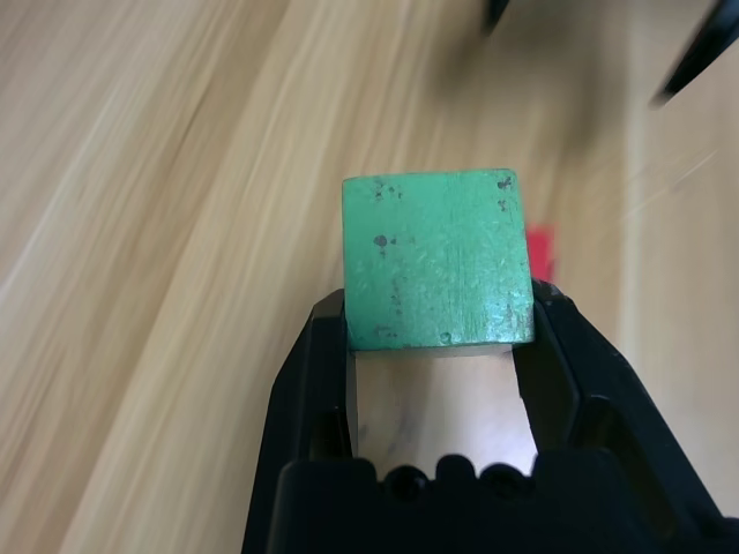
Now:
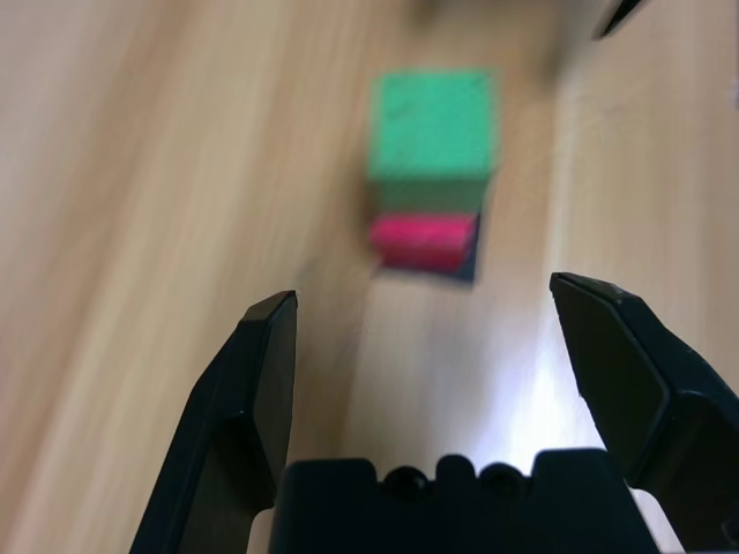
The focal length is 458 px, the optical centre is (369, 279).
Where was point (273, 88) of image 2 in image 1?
[334, 140]
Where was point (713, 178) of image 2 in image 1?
out of view
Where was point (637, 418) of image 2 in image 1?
on the gripper
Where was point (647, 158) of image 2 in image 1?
[718, 229]
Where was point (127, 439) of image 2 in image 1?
[170, 504]
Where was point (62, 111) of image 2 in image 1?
[122, 152]
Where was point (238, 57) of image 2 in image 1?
[300, 108]
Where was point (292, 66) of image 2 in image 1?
[354, 119]
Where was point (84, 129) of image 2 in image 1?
[143, 171]
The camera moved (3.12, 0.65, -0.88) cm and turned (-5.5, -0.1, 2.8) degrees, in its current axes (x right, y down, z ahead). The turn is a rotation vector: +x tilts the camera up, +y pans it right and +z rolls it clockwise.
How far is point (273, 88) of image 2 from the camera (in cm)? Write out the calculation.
Same point in image 1: (334, 140)
Lens distortion: small
Without the rotation = (334, 140) rotated by (5.5, 0.1, -2.8) degrees = (326, 92)
Shift in x = 326 - 273 = 53 px
Pixels from centre = 326 - 369 = -43 px
Depth = (focal length * move right - pixels from centre * move ahead) / shift = (458 * 3.12 - (-43) * (-0.88)) / 53 = (1428.96 - 37.84) / 53 = 1391.12 / 53 = 26.2 cm
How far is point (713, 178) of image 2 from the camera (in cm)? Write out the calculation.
Same point in image 1: out of view, so can't triangulate
Depth by eye ~ 22.6 cm
